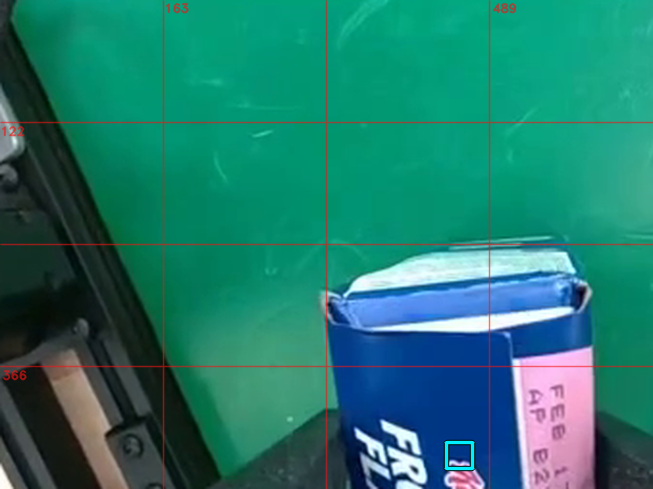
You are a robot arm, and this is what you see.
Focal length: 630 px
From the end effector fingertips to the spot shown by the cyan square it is two centimetres.
